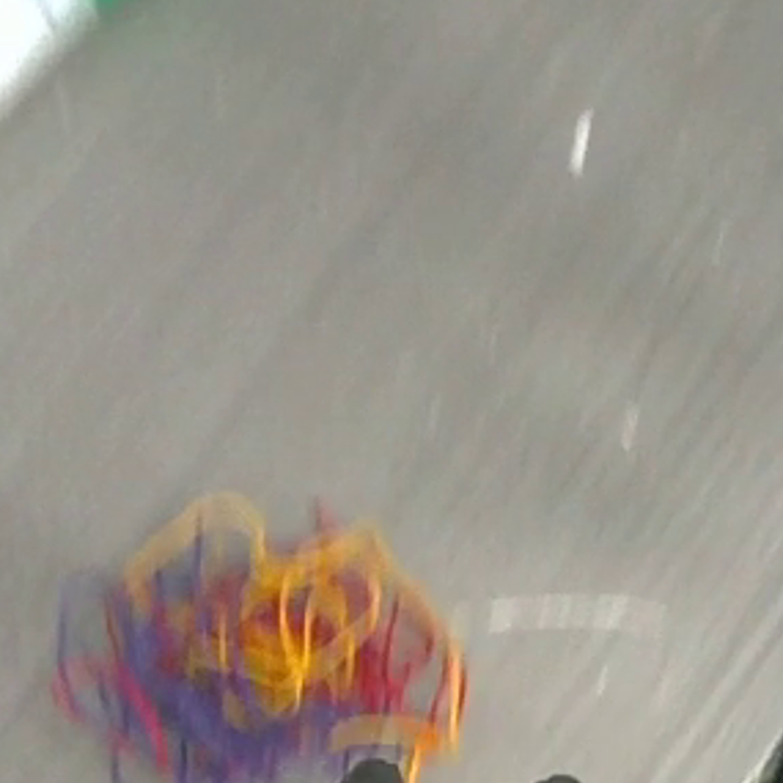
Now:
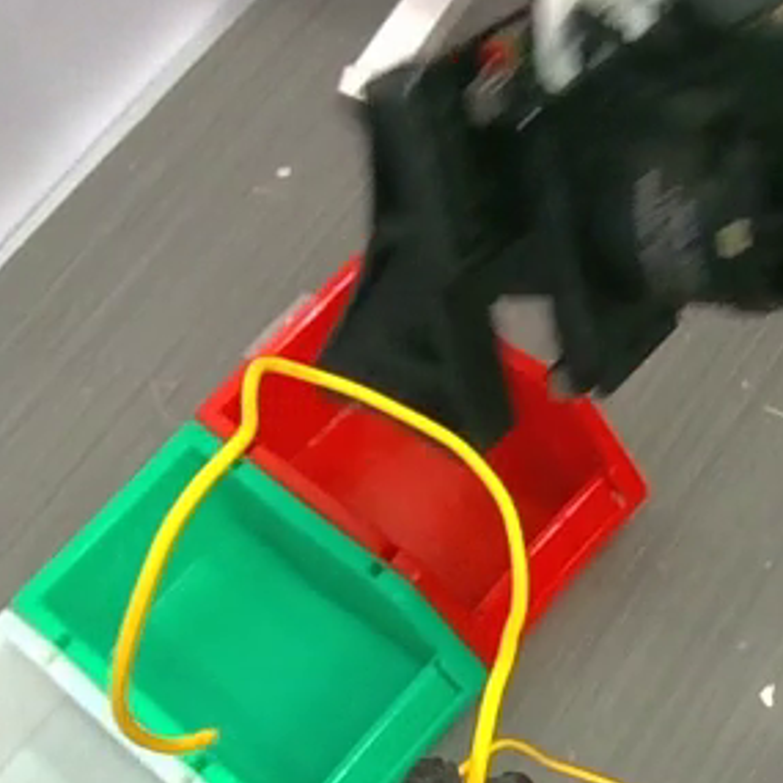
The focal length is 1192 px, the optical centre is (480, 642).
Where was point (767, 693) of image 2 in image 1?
[583, 129]
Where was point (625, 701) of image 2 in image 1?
[396, 135]
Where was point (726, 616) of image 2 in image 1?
[535, 31]
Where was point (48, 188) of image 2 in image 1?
out of view
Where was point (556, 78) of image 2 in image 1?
out of view
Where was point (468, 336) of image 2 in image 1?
out of view
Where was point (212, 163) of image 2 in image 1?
out of view
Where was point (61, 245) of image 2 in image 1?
out of view
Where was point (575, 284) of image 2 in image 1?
out of view
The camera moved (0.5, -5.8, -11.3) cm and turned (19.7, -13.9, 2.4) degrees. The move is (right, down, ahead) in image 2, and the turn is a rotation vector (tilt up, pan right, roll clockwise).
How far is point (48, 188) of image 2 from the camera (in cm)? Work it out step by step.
Same point in image 1: out of view, so can't triangulate
Depth by eye ≈ 72.0 cm
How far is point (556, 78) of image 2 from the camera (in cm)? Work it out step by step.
Same point in image 1: out of view, so can't triangulate
Depth by eye ≈ 27.4 cm
